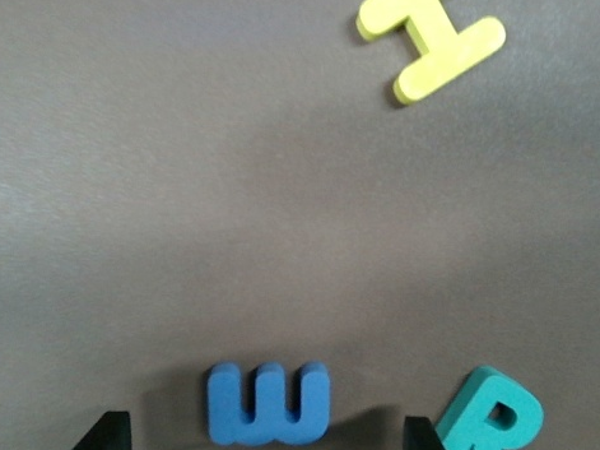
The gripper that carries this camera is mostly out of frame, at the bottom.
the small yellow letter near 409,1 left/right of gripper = Right.
